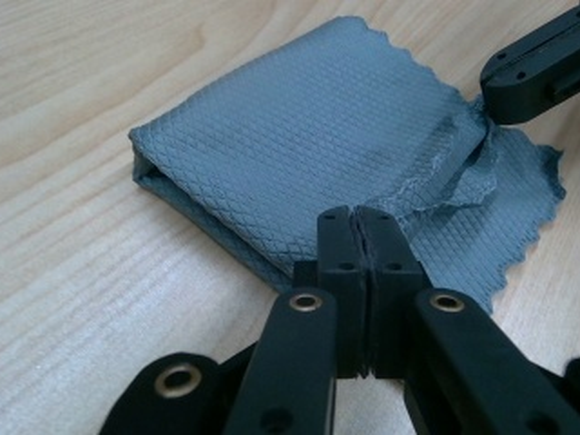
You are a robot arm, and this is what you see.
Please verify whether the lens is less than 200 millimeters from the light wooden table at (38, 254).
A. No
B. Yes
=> B. Yes
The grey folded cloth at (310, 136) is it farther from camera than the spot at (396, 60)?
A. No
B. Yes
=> A. No
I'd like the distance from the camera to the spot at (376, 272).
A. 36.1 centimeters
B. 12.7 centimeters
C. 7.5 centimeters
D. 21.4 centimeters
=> C. 7.5 centimeters
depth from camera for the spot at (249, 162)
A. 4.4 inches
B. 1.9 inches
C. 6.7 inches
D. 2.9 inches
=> A. 4.4 inches
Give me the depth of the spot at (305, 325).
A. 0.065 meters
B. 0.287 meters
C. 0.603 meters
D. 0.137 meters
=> A. 0.065 meters
